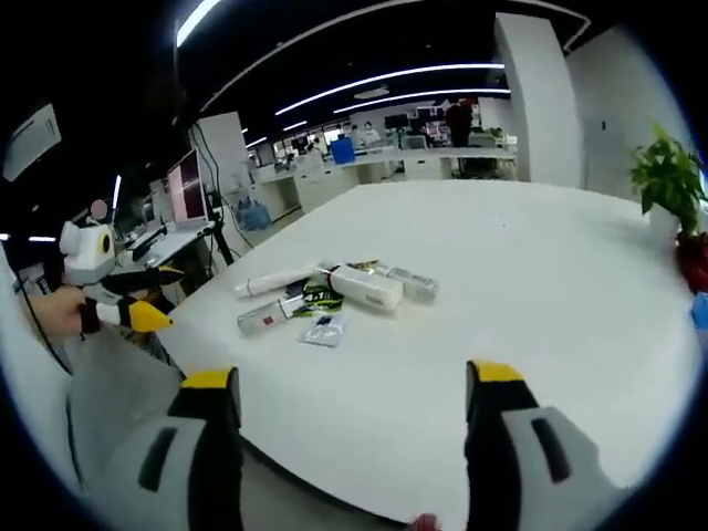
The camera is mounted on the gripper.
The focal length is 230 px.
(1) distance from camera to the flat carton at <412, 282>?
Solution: ~33.7 cm.
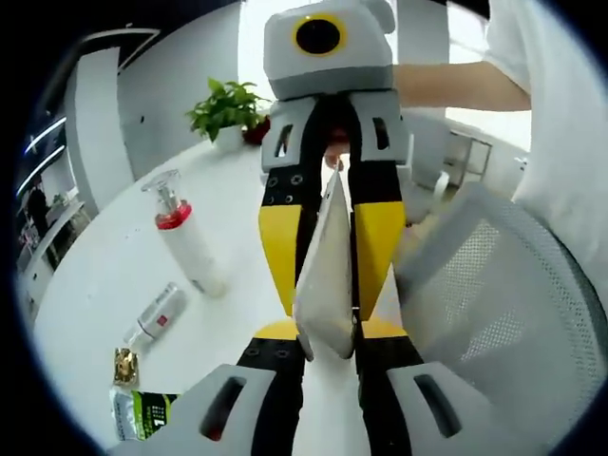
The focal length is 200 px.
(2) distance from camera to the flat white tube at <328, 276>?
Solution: ~7.3 cm.
